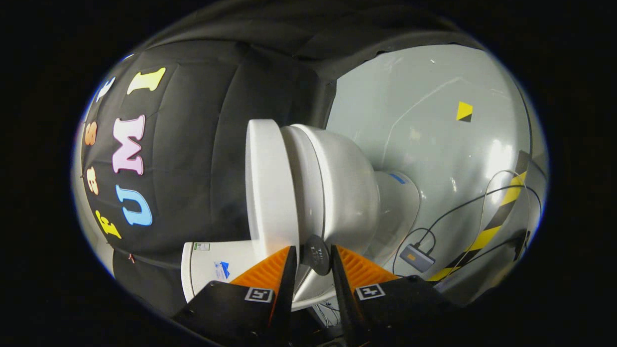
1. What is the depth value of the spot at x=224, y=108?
about 673 millimeters
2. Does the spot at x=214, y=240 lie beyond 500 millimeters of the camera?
yes
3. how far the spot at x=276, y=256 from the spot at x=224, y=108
about 816 millimeters
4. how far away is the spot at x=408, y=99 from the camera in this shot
about 392 millimeters
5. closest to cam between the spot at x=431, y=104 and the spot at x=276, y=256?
the spot at x=276, y=256
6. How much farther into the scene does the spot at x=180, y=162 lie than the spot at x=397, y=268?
about 282 millimeters
